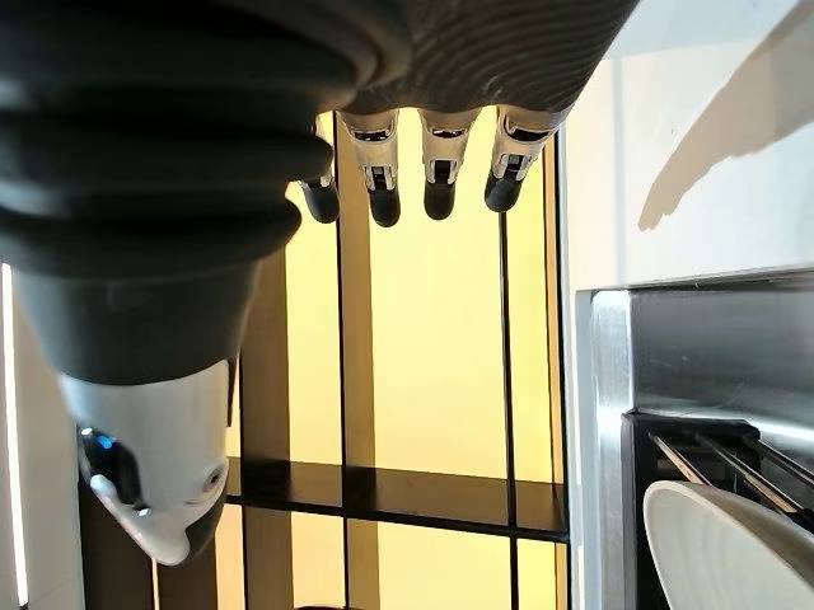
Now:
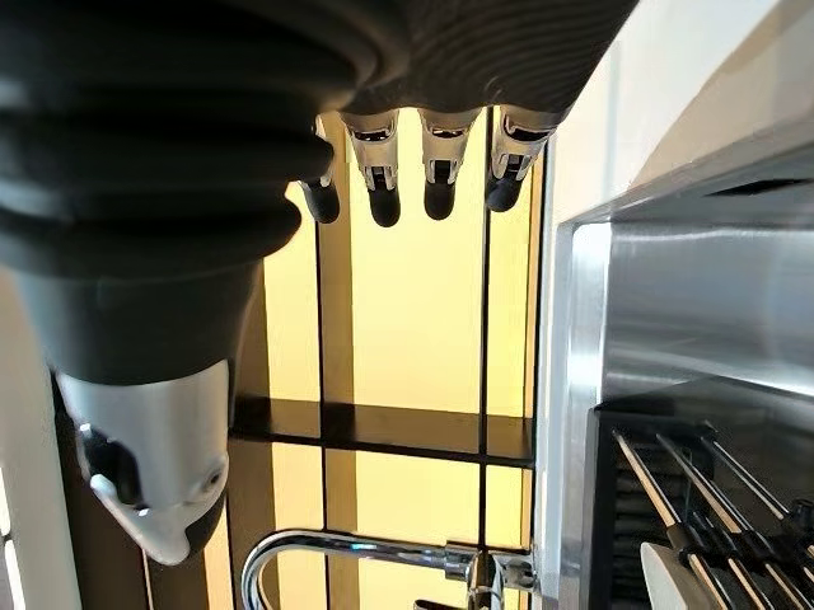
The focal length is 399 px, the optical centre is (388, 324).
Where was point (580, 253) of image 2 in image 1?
[600, 316]
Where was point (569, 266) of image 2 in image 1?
[590, 328]
